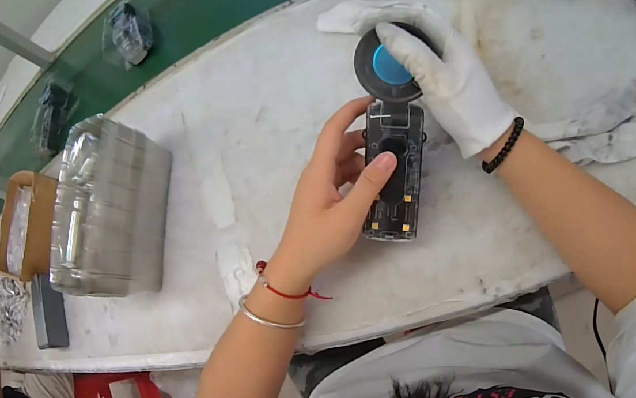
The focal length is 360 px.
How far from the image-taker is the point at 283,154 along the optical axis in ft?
1.239

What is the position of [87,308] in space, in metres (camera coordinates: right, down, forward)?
(-0.368, 0.169, 0.457)

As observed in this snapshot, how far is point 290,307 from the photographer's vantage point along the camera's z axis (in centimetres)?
28.2

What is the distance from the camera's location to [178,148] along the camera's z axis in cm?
43.8

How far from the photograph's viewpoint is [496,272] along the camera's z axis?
10.66 inches

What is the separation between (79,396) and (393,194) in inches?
51.39

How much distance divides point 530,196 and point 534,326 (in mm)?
241

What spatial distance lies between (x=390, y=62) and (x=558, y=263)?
217 millimetres

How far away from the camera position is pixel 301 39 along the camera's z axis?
407 mm

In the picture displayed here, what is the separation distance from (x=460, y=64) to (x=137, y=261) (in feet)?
1.238

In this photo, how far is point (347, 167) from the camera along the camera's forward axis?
0.293 m

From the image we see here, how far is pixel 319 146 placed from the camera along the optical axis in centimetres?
26.3

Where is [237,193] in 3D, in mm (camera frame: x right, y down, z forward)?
(-89, -6, 386)

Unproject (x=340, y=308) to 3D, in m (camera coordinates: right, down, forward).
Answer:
(0.020, 0.100, 0.316)

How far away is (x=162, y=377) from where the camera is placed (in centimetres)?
98.5

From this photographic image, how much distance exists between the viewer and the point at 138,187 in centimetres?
38.0

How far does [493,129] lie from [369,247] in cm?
15.5

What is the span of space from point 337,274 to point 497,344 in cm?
25.3
